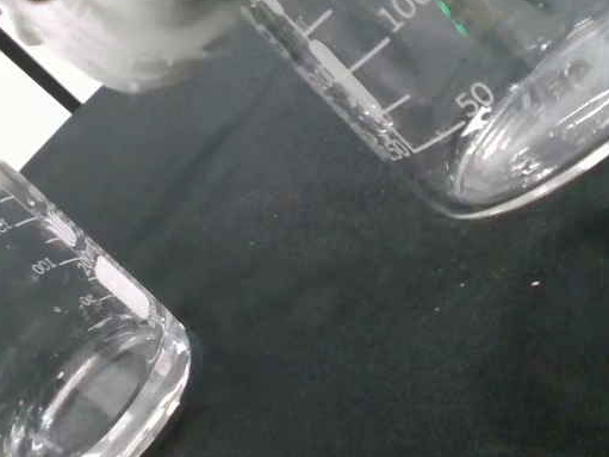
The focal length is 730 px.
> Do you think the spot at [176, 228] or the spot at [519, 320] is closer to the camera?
The spot at [519, 320]
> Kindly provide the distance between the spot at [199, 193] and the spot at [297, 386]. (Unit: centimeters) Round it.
14 cm
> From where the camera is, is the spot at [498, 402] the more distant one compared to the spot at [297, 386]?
Nope
